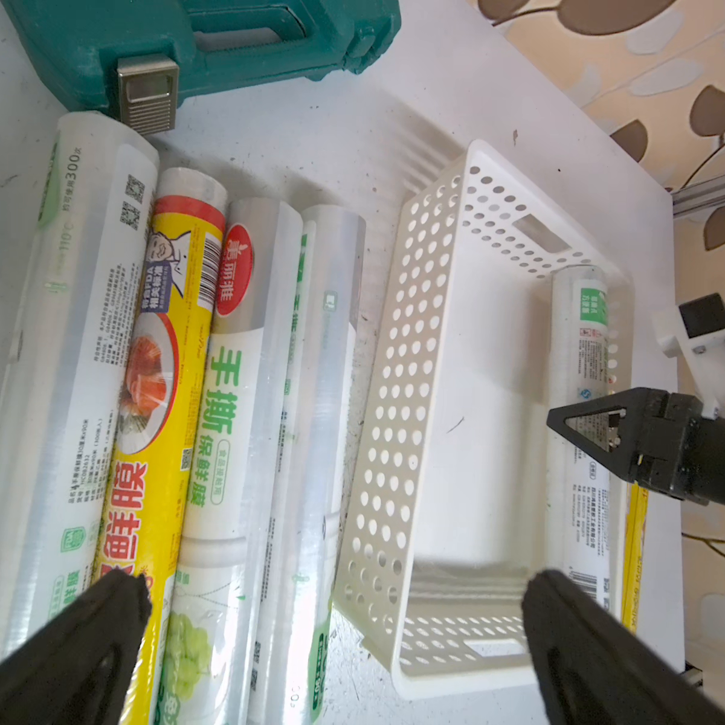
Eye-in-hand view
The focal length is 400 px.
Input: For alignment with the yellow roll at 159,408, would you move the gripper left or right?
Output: left
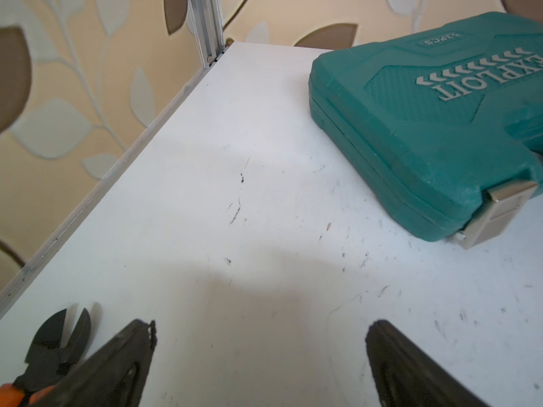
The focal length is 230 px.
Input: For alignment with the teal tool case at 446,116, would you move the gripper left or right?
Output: right
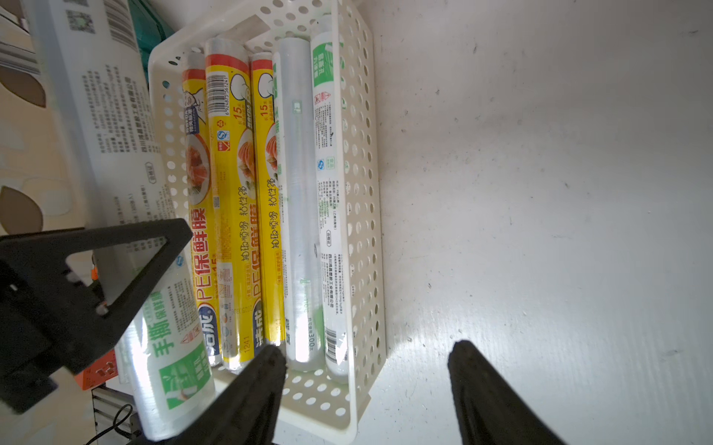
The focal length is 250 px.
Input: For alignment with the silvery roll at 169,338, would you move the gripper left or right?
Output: left
